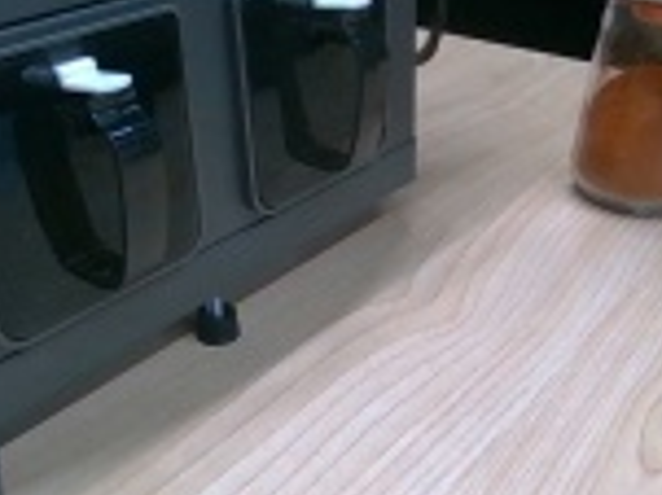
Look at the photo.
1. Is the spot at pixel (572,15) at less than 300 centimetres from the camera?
Yes.
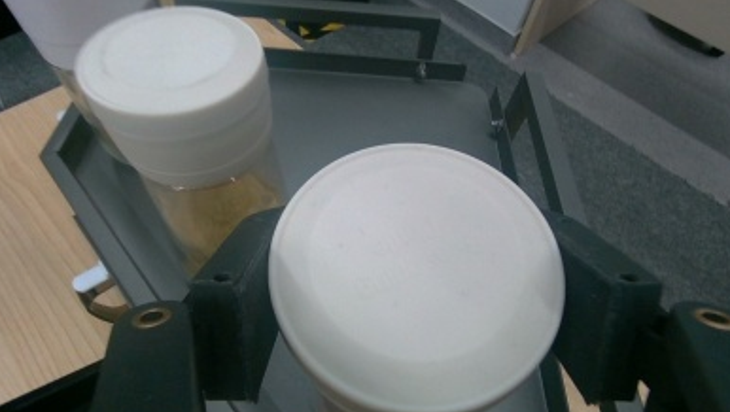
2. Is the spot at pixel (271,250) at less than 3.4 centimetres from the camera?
No.
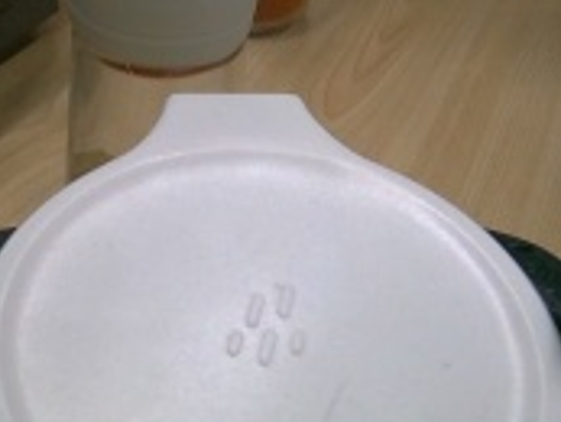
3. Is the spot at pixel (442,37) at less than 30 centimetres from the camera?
No.
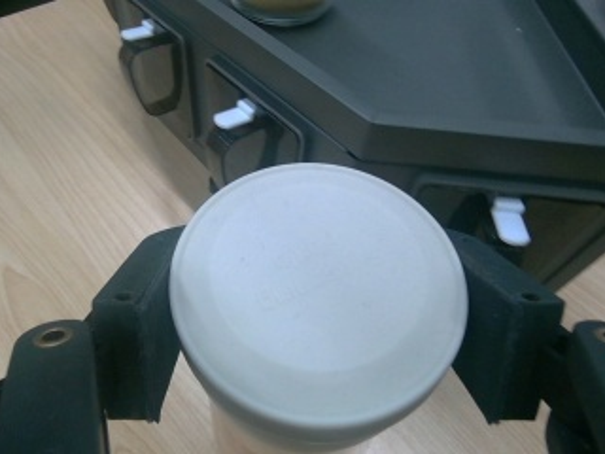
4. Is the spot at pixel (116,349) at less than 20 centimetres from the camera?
Yes.
